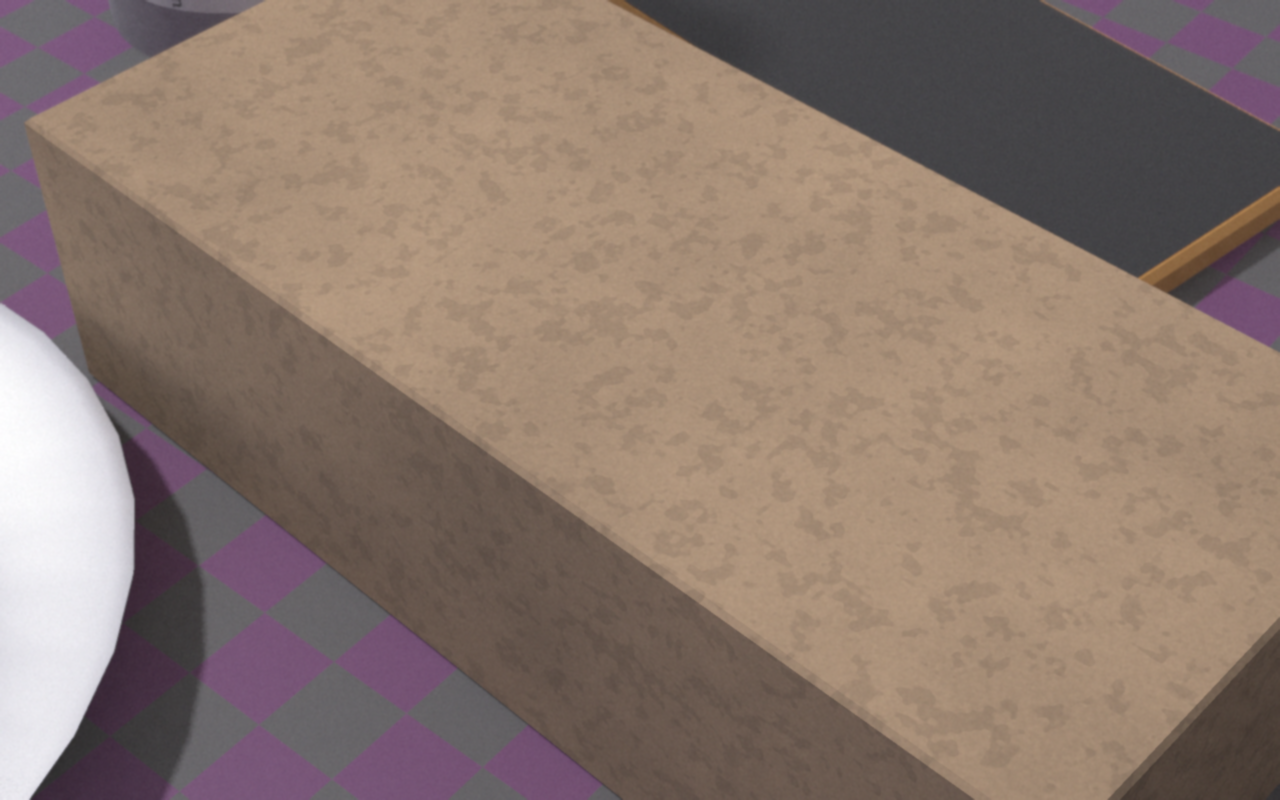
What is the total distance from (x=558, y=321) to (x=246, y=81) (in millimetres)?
80

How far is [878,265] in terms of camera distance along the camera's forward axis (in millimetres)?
293

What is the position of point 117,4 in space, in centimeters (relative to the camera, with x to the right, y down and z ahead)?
(-11.3, -8.5, 43.2)

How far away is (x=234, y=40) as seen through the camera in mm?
337

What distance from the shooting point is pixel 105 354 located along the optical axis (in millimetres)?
348

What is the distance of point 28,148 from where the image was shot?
1.342 feet

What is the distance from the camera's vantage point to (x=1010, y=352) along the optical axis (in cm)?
28.0

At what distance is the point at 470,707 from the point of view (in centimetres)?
30.5

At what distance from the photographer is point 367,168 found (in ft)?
1.020

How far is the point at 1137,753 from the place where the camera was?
0.230 metres

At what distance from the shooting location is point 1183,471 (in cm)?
26.3

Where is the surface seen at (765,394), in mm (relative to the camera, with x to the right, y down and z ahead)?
(17, -1, 274)

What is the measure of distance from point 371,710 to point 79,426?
71 millimetres

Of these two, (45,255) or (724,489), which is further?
(45,255)

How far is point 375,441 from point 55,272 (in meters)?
0.120

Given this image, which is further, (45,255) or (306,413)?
(45,255)

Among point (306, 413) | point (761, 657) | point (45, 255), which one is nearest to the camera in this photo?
point (761, 657)

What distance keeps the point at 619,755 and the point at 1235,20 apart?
24.7 cm

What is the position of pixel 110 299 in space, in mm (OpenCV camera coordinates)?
(-88, -17, 334)

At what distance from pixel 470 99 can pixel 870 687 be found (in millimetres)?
132

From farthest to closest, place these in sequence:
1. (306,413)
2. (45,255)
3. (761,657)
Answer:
(45,255) → (306,413) → (761,657)

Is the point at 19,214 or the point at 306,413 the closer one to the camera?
the point at 306,413

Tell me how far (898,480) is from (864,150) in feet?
0.237
